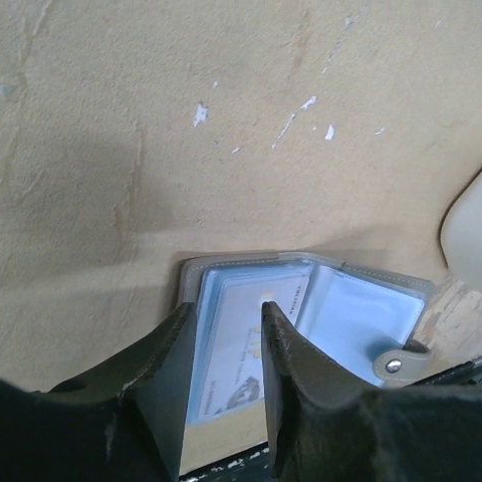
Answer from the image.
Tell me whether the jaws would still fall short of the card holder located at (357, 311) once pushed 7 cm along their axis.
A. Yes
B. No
B
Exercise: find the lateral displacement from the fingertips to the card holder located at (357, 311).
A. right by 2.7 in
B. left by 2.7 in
A
